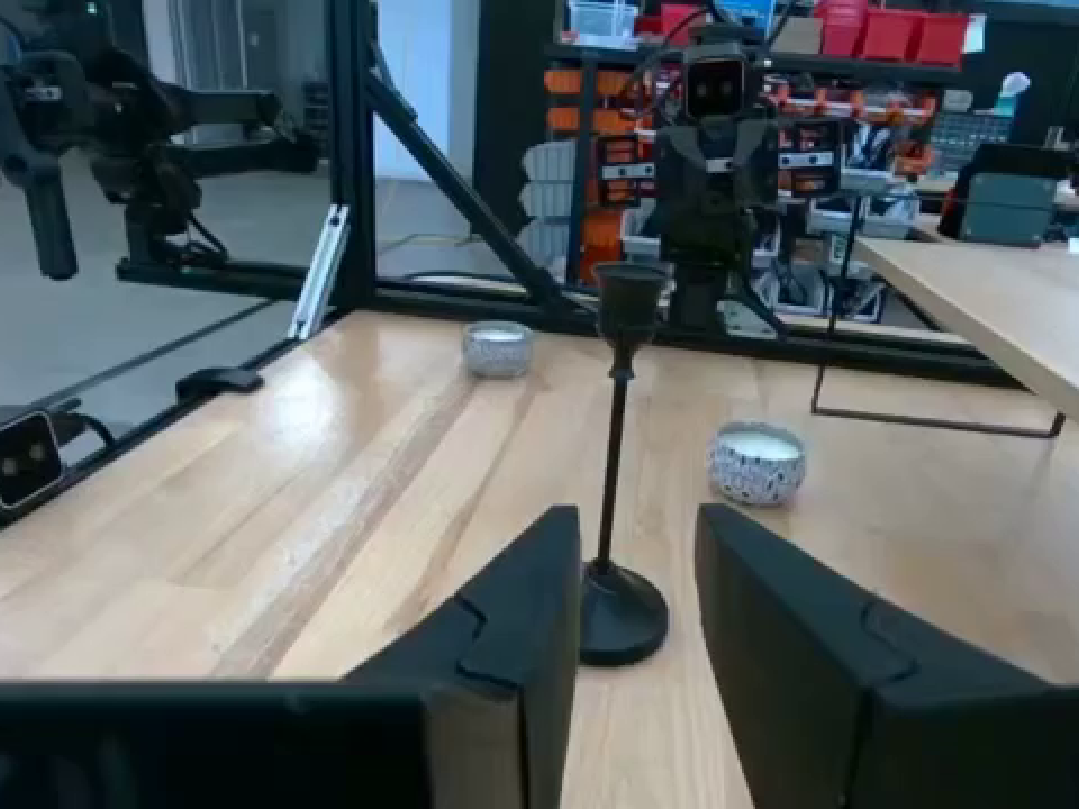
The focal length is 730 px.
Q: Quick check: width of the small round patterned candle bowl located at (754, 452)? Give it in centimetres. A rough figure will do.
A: 6 centimeters.
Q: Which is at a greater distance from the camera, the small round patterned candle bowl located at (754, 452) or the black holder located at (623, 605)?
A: The small round patterned candle bowl.
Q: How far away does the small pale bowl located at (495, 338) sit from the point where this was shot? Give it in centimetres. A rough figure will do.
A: 62 centimeters.
